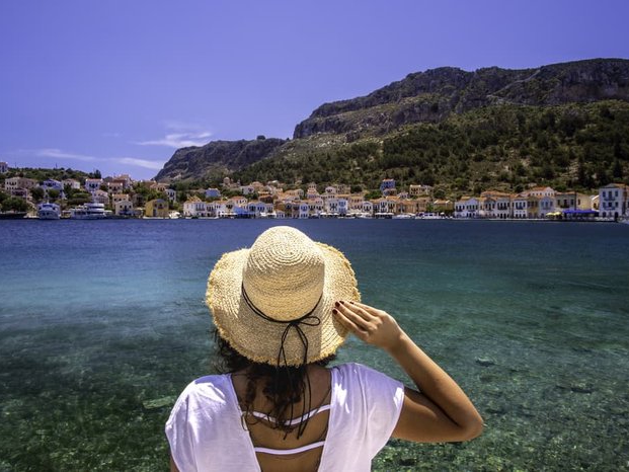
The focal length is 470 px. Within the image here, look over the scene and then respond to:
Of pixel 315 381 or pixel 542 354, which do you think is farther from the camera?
pixel 542 354

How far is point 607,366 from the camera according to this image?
675 cm

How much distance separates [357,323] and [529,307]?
1128 cm

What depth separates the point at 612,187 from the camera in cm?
8072

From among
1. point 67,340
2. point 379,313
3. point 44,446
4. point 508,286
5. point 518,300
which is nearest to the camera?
point 379,313

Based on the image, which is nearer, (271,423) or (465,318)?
(271,423)

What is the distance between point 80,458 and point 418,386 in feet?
12.7

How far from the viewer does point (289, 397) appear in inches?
50.5

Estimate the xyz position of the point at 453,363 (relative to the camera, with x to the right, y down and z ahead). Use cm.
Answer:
(197, 182, 679)

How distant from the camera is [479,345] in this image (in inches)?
305

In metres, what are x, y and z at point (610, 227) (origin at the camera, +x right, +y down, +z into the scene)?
(39.74, -1.13, 64.98)

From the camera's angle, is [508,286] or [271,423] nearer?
[271,423]

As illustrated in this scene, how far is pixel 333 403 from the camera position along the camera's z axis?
4.20ft

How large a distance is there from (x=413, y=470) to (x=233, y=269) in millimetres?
3356

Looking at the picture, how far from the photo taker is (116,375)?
6063 millimetres

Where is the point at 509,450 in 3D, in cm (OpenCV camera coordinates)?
(177, 195, 435)

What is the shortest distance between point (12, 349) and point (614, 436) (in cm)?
798

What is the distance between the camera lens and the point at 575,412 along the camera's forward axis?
201 inches

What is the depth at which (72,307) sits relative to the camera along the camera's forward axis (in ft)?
35.6

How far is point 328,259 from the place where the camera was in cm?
155

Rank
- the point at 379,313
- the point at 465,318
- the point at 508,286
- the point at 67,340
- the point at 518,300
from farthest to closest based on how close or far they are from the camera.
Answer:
the point at 508,286 → the point at 518,300 → the point at 465,318 → the point at 67,340 → the point at 379,313

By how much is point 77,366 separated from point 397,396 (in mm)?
6356

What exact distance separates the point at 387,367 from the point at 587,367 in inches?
109
